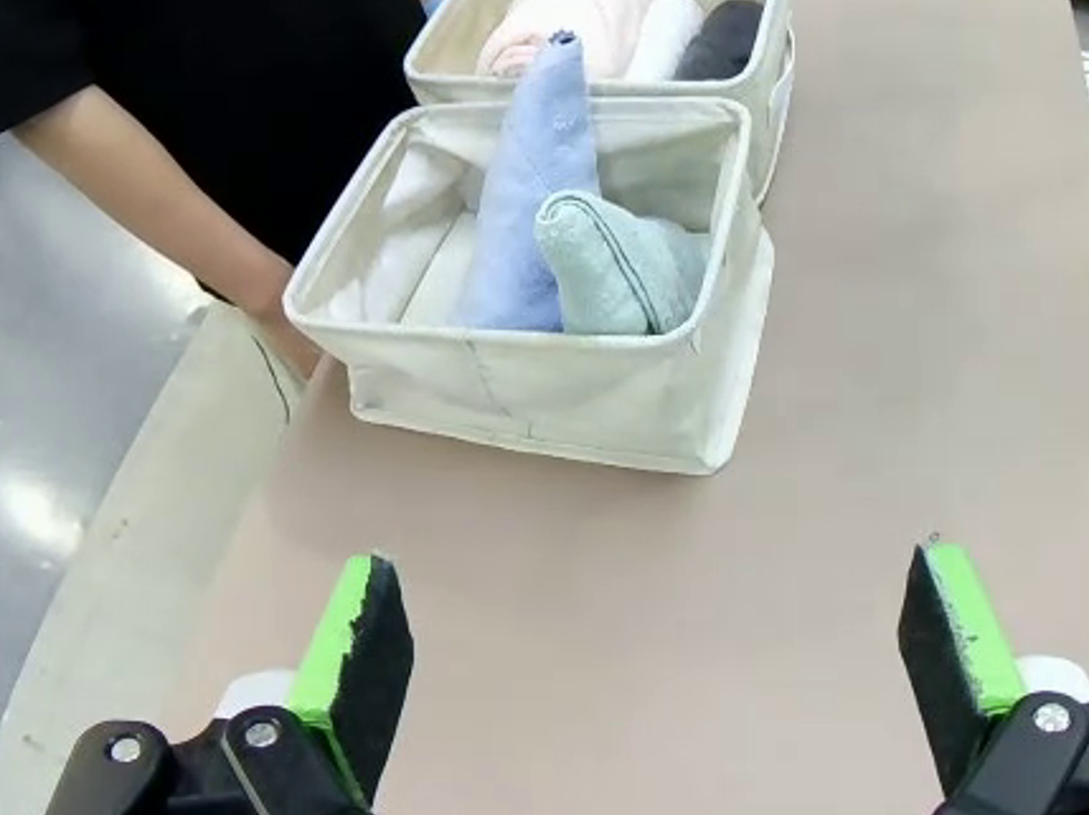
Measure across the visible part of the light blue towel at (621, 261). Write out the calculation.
True span: about 7.1 cm
Edge pixels: (621, 206), (621, 333)
Span in the image = 333 - 206 = 127 px
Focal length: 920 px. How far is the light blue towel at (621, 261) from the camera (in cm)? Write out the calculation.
Depth = focal length * true span / span in the image = 920 * 7.1 / 127 = 51.4 cm
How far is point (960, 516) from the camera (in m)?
0.541
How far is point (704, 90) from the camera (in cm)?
62.1
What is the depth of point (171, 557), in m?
1.632
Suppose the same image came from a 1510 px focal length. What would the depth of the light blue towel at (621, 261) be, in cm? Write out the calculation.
Depth = focal length * true span / span in the image = 1510 * 7.1 / 127 = 84.4 cm
